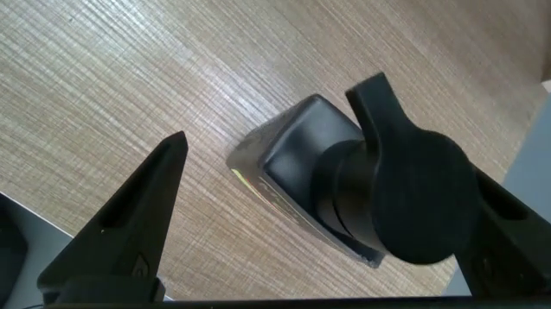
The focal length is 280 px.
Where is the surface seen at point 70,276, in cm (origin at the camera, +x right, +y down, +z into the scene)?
(-4.5, 2.7, 6.1)

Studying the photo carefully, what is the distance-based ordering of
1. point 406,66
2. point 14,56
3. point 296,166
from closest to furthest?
point 296,166, point 14,56, point 406,66

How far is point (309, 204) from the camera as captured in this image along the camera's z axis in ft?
0.260

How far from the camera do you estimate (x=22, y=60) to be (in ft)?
0.487

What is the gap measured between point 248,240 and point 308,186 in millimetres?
115

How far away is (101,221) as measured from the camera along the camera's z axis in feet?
0.242

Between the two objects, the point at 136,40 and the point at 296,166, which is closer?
the point at 296,166

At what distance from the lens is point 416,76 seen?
0.709 ft

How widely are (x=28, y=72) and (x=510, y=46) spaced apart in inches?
14.05

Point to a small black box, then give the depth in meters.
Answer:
(296, 159), 0.078 meters

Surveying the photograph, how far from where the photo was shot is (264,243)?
183 mm

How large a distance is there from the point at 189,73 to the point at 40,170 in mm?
98

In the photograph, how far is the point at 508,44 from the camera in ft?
0.796

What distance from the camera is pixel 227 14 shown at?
0.178 meters

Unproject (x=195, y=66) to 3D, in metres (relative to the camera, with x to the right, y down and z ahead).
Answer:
(-0.049, -0.054, 0.172)

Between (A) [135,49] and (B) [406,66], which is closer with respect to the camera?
(A) [135,49]

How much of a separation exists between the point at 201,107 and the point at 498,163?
25.0 cm

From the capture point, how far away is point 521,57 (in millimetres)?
247
